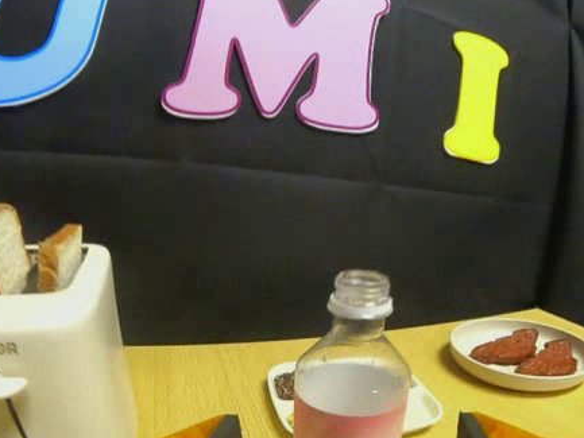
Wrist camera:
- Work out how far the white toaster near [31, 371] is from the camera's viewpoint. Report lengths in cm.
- 18.3 centimeters.
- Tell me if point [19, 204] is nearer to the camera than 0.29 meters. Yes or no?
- No.
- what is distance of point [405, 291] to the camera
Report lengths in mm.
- 747 millimeters.
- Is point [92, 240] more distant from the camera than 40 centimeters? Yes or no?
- Yes.
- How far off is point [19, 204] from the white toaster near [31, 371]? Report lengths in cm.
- 37.1 centimeters.
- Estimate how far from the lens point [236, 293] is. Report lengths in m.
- 0.609 meters.
